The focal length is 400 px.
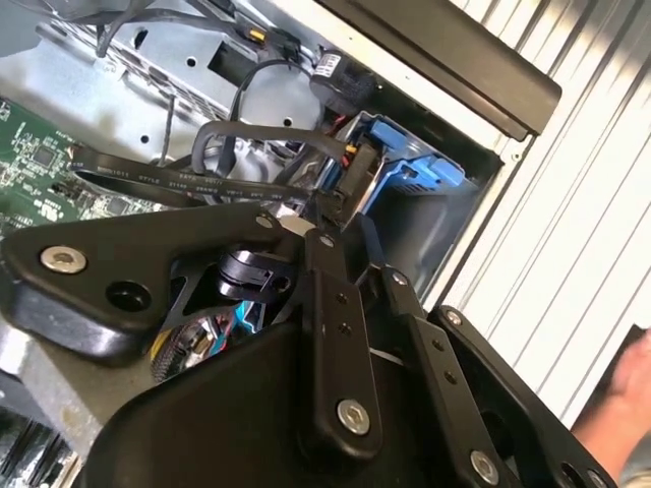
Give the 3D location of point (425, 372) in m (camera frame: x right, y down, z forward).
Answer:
(0.021, 0.026, 0.081)

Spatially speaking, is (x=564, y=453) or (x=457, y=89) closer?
(x=564, y=453)

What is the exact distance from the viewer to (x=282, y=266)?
4.25 inches

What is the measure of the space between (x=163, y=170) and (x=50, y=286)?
0.083 m

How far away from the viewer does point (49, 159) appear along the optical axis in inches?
11.17

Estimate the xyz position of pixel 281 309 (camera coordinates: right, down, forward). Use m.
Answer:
(-0.012, 0.019, 0.114)

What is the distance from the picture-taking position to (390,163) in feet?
0.738

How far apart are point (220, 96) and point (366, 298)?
0.161 metres

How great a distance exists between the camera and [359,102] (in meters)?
0.197

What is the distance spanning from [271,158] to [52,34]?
0.178 metres

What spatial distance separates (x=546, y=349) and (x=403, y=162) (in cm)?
28.6

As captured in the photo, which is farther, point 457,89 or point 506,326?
point 506,326

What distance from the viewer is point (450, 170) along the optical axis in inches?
7.27

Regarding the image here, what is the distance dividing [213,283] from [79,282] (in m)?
0.040

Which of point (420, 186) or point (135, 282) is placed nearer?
point (135, 282)

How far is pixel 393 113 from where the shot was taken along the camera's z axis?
0.635 ft

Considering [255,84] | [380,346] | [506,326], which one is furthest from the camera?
[506,326]

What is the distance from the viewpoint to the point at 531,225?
372mm

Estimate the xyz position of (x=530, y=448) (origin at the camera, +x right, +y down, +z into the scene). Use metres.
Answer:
(0.042, 0.042, 0.081)

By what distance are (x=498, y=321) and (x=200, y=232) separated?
35.2 centimetres

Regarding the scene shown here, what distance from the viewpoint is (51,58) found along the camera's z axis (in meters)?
0.289

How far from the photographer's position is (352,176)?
0.181 metres

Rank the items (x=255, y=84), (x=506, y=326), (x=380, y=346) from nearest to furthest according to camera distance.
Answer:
(x=380, y=346) → (x=255, y=84) → (x=506, y=326)
